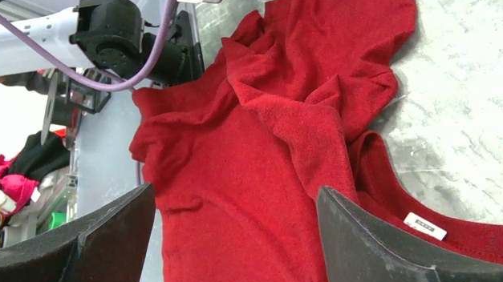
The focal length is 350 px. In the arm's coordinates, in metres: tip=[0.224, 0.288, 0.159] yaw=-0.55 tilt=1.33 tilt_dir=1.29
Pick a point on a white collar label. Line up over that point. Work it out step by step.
White collar label: pixel (426, 225)
Going straight down, the gripper lands at: (395, 224)
Gap right in the image ≈ 0.023 m
Gap up in the image ≈ -0.003 m
Image right, in the arm's axes = (cos(yaw), sin(yaw)) = (cos(-0.55), sin(-0.55)) = (0.853, -0.523)
Image up, in the arm's axes = (-sin(yaw), cos(yaw)) = (0.523, 0.853)
Move = gap right × image right + gap up × image up = 0.023 × (0.853, -0.523) + (-0.003) × (0.523, 0.853) = (0.018, -0.015) m
Goal = tip + move = (0.224, 0.288) + (0.018, -0.015) = (0.242, 0.273) m
Distance to move = √(0.018² + (-0.015)²) = 0.023 m
Lined up before moving (within 0.02 m)? 0.023 ≥ 0.02, so no
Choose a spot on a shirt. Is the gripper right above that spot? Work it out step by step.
Shirt: pixel (262, 159)
Going straight down, the gripper lands at: (395, 224)
Gap right in the image ≈ -0.127 m
Gap up in the image ≈ 0.078 m
Image right, in the arm's axes = (cos(yaw), sin(yaw)) = (cos(-0.55), sin(-0.55)) = (0.853, -0.523)
Image up, in the arm's axes = (-sin(yaw), cos(yaw)) = (0.523, 0.853)
Move = gap right × image right + gap up × image up = -0.127 × (0.853, -0.523) + 0.078 × (0.523, 0.853) = (-0.068, 0.133) m
Goal = tip + move = (0.224, 0.288) + (-0.068, 0.133) = (0.156, 0.421) m
Distance to move = √((-0.068)² + 0.133²) = 0.149 m
Lined up (within 0.02 m)? 0.149 ≥ 0.02, so no
